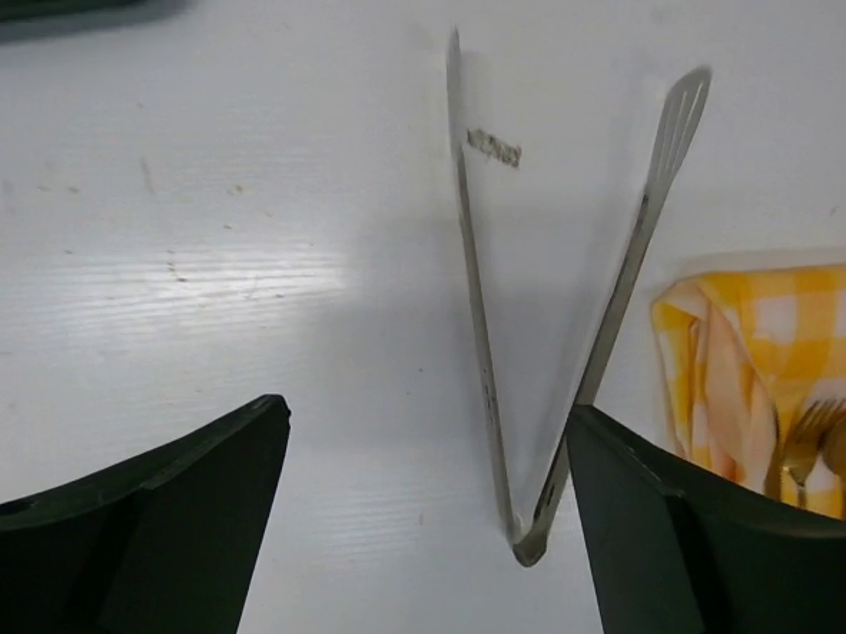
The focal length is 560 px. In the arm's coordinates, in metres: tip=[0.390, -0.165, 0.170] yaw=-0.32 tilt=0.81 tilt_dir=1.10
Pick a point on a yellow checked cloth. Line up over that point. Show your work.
Yellow checked cloth: at (750, 342)
Going straight down, the gripper lands at: (391, 356)
Offset right in the image: about 0.188 m
Offset up in the image: about 0.009 m
Image right, in the arm's axes = (cos(yaw), sin(yaw)) = (cos(-0.32), sin(-0.32)) = (0.949, -0.315)
Image up, in the arm's axes = (-sin(yaw), cos(yaw)) = (0.315, 0.949)
Move = offset right * image right + offset up * image up = 0.188 * (0.949, -0.315) + 0.009 * (0.315, 0.949) = (0.181, -0.051) m
Goal = tip + move = (0.390, -0.165) + (0.181, -0.051) = (0.571, -0.216) m
Length of the move = sqrt(0.181^2 + (-0.051)^2) = 0.188 m
Lined up already (within 0.02 m)? 0.188 >= 0.02, so no
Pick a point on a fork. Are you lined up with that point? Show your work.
Fork: at (805, 437)
Going straight down, the gripper lands at: (391, 356)
Offset right in the image: about 0.245 m
Offset up in the image: about -0.049 m
Image right, in the arm's axes = (cos(yaw), sin(yaw)) = (cos(-0.32), sin(-0.32)) = (0.949, -0.315)
Image up, in the arm's axes = (-sin(yaw), cos(yaw)) = (0.315, 0.949)
Move = offset right * image right + offset up * image up = 0.245 * (0.949, -0.315) + (-0.049) * (0.315, 0.949) = (0.217, -0.124) m
Goal = tip + move = (0.390, -0.165) + (0.217, -0.124) = (0.607, -0.289) m
Length of the move = sqrt(0.217^2 + (-0.124)^2) = 0.250 m
Lined up (within 0.02 m)? 0.250 >= 0.02, so no
